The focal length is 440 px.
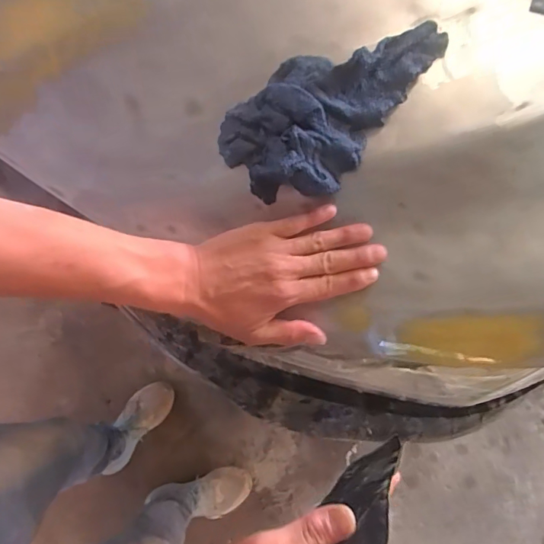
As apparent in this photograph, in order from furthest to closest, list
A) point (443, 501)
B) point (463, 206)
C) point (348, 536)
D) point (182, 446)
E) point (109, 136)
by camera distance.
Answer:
point (182, 446) → point (443, 501) → point (109, 136) → point (463, 206) → point (348, 536)

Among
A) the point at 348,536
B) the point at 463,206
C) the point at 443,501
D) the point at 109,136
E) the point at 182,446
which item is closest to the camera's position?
the point at 348,536

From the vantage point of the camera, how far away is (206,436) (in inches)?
54.35

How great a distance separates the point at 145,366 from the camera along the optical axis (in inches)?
56.00

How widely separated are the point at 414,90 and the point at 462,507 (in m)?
1.243

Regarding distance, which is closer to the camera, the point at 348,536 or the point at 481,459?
the point at 348,536

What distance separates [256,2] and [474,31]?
0.214m

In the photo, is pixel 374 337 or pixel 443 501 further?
pixel 443 501

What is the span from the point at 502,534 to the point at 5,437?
126.0 cm

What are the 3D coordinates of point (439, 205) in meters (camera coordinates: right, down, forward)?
(0.155, -0.062, 0.399)

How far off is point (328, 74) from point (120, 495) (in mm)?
1434

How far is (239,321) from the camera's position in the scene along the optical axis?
1.291 ft

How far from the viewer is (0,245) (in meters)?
0.319

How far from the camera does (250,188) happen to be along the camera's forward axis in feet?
1.398

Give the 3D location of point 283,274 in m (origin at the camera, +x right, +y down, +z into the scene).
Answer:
(0.011, 0.002, 0.387)

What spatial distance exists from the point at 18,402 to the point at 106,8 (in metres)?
1.328

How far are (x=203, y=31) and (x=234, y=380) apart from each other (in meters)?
0.544

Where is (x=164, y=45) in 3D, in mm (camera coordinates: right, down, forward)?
(-107, -229, 454)

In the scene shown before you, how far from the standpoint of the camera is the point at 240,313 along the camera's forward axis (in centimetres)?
39.1

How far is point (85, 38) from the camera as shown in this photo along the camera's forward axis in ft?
1.562

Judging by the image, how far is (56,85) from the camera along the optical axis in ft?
1.566

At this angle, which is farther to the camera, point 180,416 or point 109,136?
point 180,416

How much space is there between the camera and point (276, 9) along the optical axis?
1.439 feet
